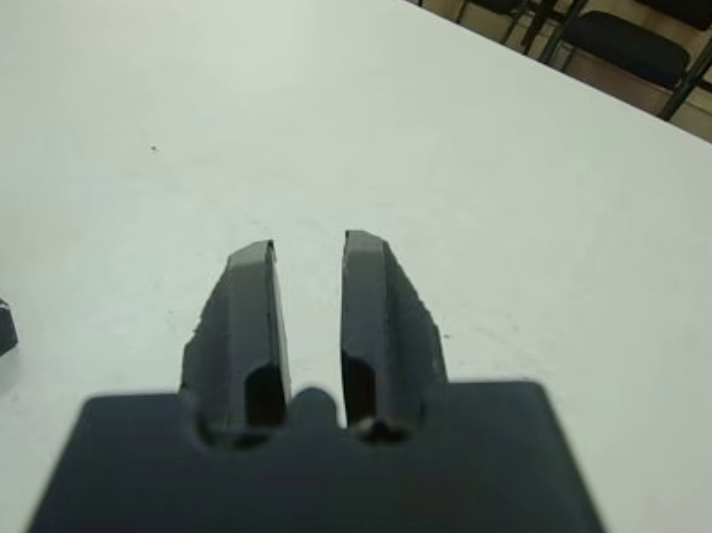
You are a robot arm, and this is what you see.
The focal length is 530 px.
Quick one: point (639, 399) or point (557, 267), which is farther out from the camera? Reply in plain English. Point (557, 267), I'd say.
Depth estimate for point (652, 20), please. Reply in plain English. Maybe 88.0 in.
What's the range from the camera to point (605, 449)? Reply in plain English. Maybe 8.8 in.
